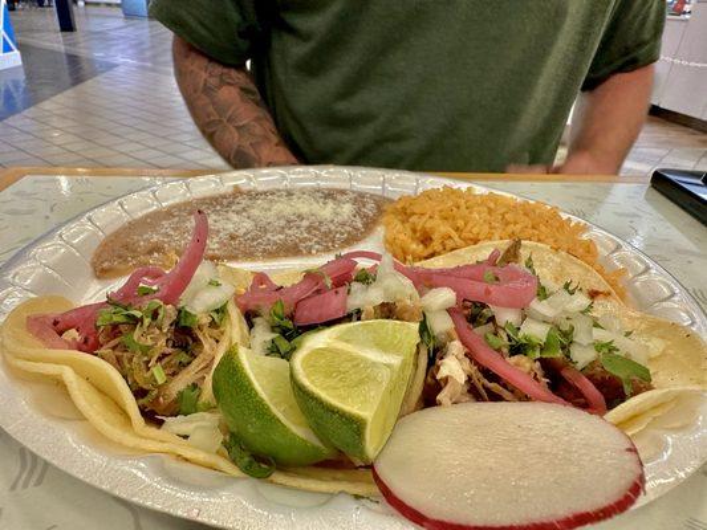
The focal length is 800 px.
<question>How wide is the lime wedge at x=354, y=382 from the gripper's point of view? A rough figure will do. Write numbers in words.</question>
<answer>Thirty-seven millimetres.</answer>
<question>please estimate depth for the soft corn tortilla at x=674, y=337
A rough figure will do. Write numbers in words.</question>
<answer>Three hundred twenty-one millimetres.</answer>
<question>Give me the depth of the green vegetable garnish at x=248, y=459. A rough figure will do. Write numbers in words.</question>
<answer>Two hundred fifty-six millimetres.</answer>
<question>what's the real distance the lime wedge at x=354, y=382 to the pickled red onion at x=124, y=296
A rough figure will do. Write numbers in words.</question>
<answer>One hundred twelve millimetres.</answer>
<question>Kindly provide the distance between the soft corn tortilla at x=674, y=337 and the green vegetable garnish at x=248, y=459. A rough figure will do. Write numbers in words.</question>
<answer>One hundred seventy-eight millimetres.</answer>
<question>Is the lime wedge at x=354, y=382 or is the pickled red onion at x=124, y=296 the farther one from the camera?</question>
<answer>The pickled red onion.</answer>
